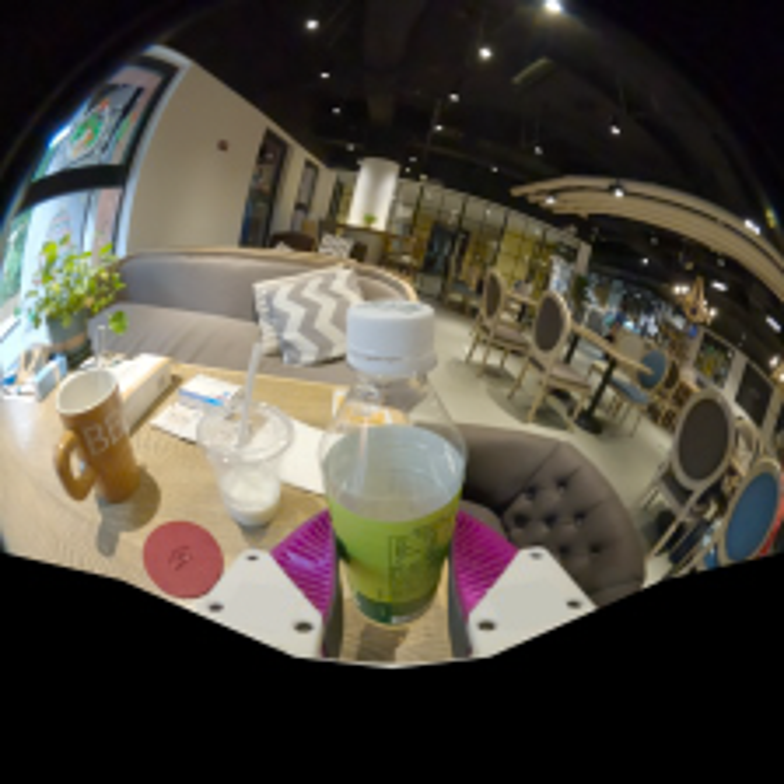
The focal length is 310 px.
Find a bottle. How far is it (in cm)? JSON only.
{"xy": [393, 460], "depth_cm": 8.8}
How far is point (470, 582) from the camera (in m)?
0.081
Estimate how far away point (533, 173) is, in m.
3.478
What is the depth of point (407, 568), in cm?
10.5
